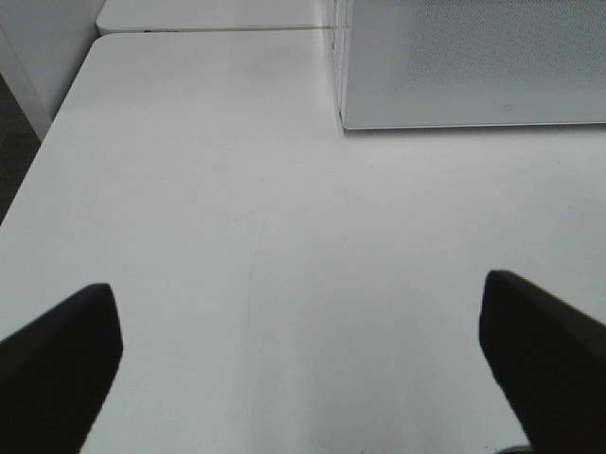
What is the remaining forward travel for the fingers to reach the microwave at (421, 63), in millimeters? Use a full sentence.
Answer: Moving straight along its axis, the tool tip reaches the level of the microwave at (421, 63) after 381 mm.
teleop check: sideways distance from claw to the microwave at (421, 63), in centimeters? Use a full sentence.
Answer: The side-to-side move that centers the gripper on the microwave at (421, 63) is 12.5 cm right.
